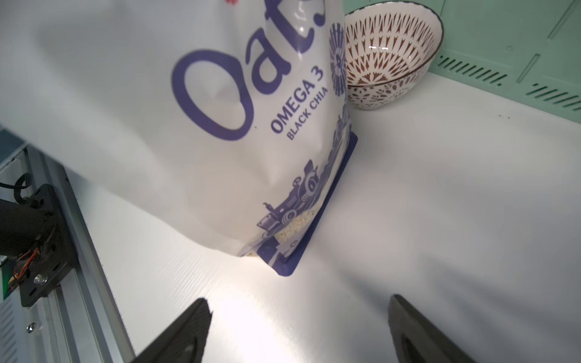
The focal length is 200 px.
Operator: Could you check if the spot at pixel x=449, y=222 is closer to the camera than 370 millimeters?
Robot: Yes.
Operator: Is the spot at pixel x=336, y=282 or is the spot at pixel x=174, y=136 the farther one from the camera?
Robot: The spot at pixel x=336, y=282, it's more distant.
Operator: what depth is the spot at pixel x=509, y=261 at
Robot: Close to 144 millimeters.
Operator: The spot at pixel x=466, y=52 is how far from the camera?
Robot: Close to 197 millimeters.
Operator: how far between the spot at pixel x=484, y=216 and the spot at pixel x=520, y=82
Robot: ~124 millimeters
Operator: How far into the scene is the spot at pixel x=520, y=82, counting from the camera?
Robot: 183 millimeters or so.
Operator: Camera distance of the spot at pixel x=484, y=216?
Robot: It's about 160 millimeters away.
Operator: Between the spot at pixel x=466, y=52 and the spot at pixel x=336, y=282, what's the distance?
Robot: It's about 238 millimeters.
